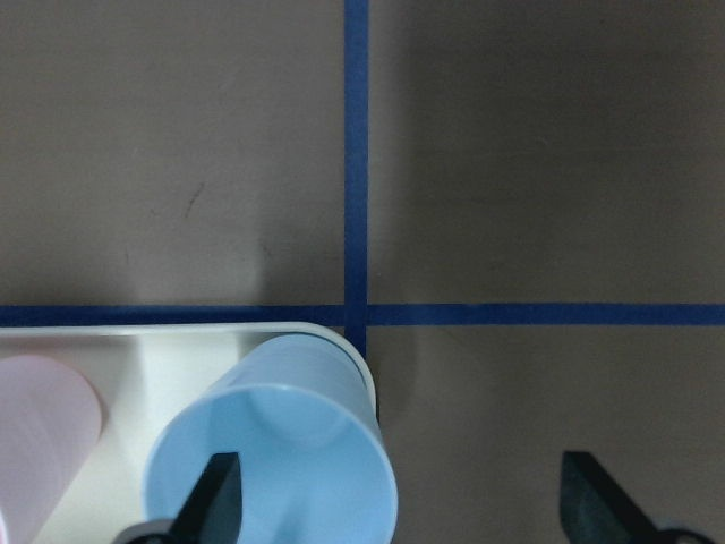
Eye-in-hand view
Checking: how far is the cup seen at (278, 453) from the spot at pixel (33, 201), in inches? 6.0 inches
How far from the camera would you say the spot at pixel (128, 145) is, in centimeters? 22.0 centimeters
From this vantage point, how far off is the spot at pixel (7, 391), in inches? 7.5 inches
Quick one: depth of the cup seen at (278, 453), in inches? 9.3 inches
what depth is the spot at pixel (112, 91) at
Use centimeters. 21.6 centimeters
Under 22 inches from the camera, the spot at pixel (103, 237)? yep
